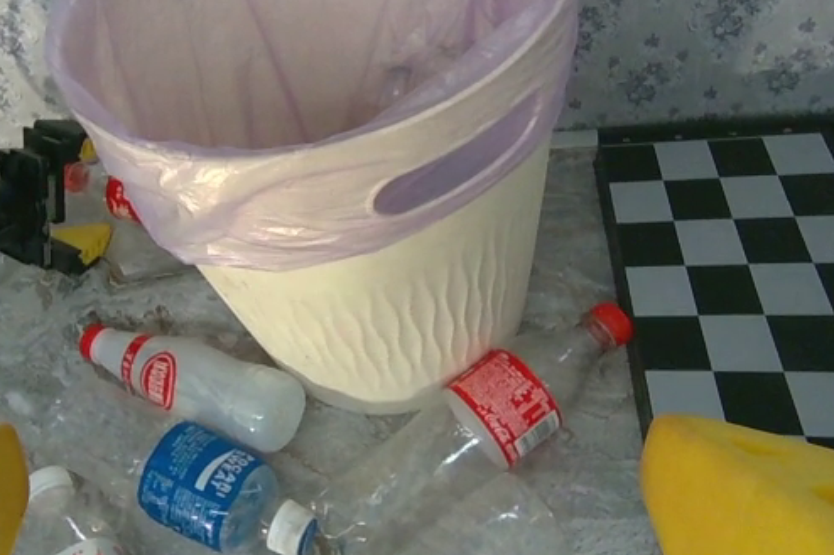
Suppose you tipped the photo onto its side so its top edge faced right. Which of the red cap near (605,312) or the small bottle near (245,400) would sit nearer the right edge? the red cap
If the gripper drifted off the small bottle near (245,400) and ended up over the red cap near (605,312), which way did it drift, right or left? right
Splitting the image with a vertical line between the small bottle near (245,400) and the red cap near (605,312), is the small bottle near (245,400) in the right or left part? left
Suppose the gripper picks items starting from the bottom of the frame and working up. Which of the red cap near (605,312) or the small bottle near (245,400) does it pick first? the small bottle
